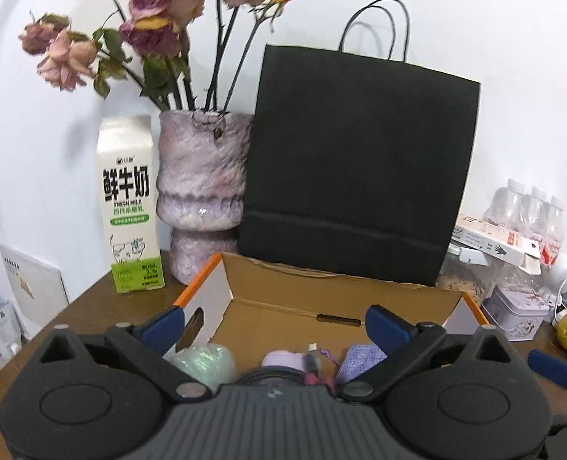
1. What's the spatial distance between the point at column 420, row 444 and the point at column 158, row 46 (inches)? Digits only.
12.5
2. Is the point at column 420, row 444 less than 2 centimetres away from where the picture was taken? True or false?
false
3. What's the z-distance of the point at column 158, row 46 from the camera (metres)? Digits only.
0.213
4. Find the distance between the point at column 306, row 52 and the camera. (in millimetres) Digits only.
269
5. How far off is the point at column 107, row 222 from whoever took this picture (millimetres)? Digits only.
304
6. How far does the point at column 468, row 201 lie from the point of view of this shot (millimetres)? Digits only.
392
